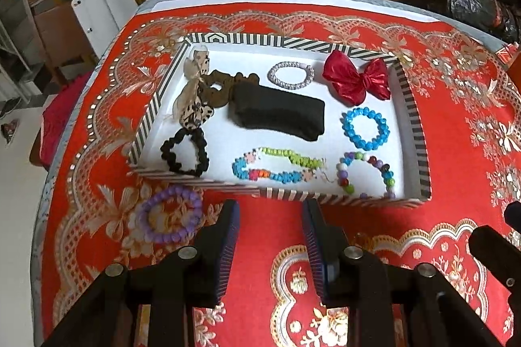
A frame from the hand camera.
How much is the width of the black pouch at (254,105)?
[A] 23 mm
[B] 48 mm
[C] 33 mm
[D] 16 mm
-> B
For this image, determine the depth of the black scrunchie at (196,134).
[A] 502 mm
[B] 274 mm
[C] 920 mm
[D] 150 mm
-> B
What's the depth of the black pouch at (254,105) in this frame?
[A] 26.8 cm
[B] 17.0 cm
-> A
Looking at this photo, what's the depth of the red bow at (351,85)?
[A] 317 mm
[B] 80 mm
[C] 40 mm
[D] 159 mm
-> A
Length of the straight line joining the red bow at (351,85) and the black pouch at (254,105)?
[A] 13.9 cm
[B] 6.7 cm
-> A
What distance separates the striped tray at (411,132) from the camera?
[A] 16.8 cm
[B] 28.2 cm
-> B
